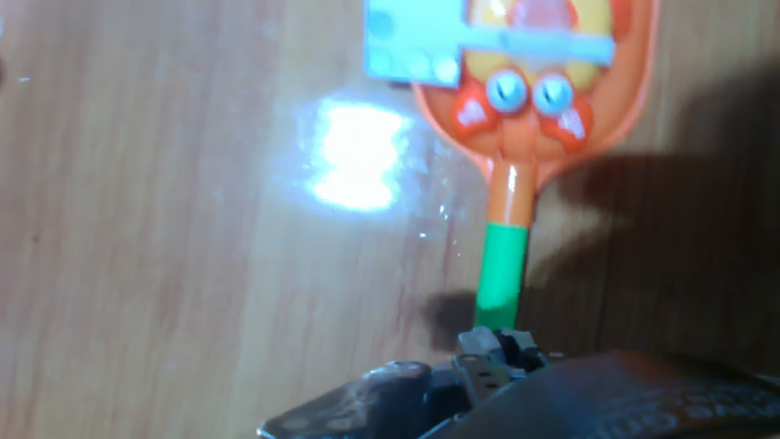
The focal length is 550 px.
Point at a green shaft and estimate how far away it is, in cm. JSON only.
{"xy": [502, 260], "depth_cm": 25.1}
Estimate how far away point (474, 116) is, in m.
0.249
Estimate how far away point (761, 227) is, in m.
0.267
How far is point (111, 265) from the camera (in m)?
0.303
